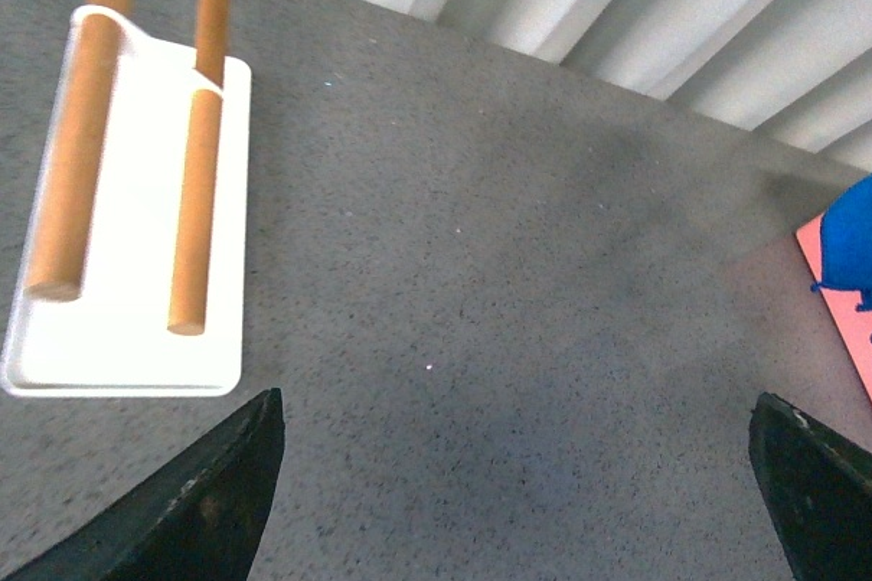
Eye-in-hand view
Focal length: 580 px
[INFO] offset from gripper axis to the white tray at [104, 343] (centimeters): 19.6 to the left and 10.3 down
